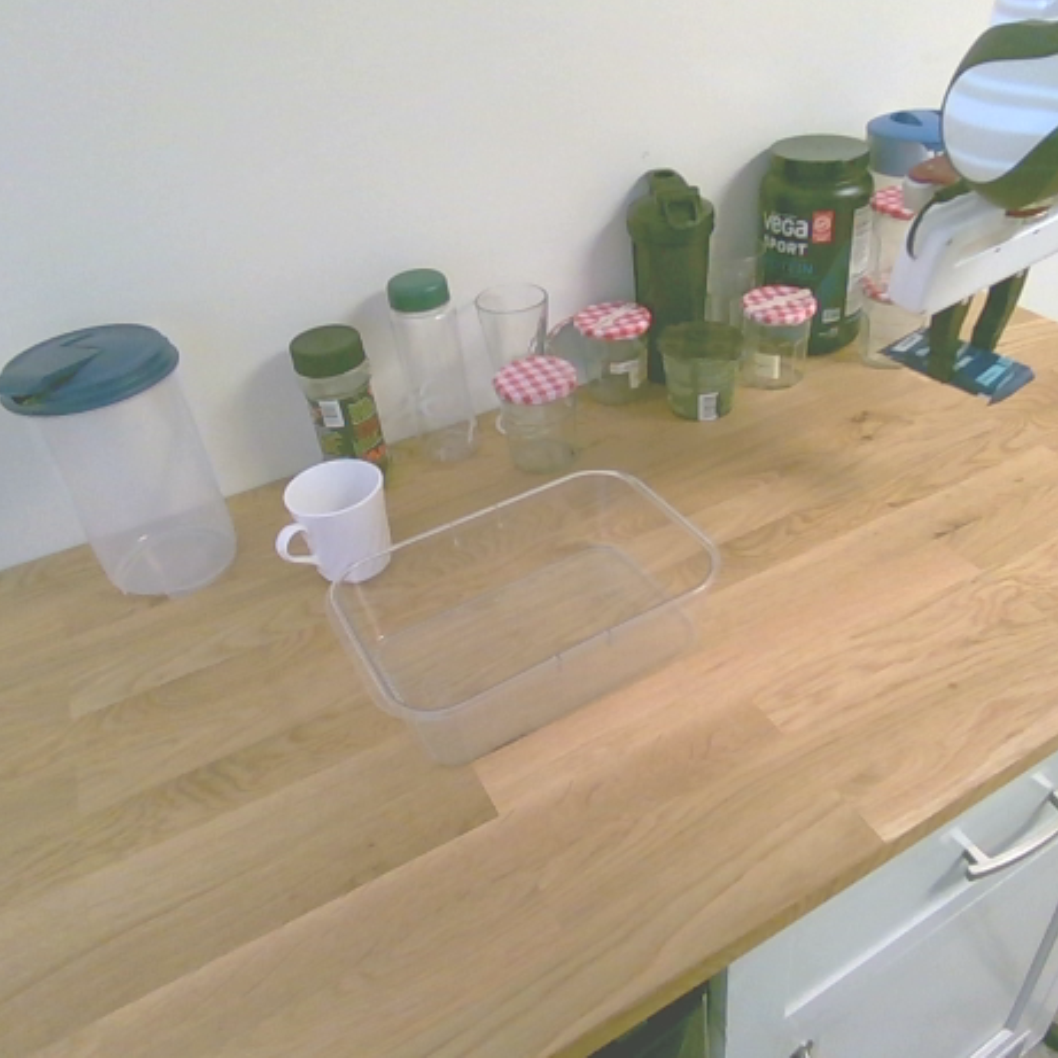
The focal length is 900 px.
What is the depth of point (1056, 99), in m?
0.46
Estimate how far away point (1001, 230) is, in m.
0.66
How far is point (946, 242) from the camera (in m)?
0.63
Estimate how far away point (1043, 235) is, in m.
0.69
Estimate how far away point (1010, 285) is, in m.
0.72
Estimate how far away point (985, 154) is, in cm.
49.7
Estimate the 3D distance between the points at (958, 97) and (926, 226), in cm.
13.1
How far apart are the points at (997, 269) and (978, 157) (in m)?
0.20
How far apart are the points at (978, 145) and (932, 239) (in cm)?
12.9
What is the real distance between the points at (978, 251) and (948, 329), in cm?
7.7
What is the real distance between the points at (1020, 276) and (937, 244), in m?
0.14
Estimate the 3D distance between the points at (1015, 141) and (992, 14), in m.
0.16
